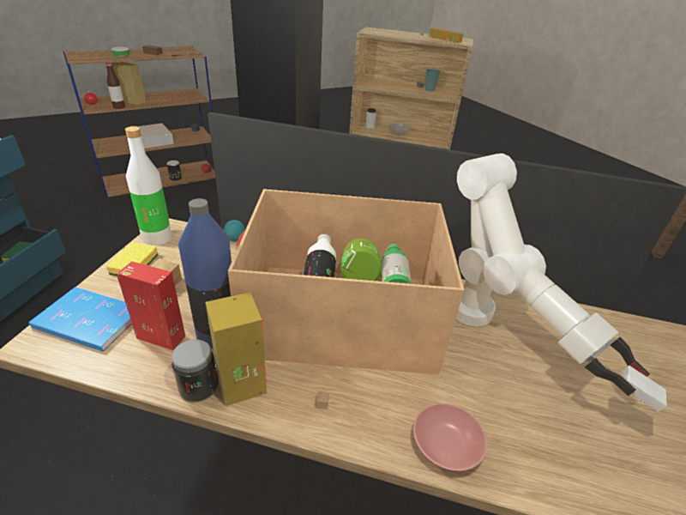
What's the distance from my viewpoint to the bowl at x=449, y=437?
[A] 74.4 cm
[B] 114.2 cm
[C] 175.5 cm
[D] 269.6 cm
[A]
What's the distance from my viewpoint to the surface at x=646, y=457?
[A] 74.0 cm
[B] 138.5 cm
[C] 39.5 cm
[A]
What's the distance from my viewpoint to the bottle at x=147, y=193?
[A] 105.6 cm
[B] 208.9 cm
[A]
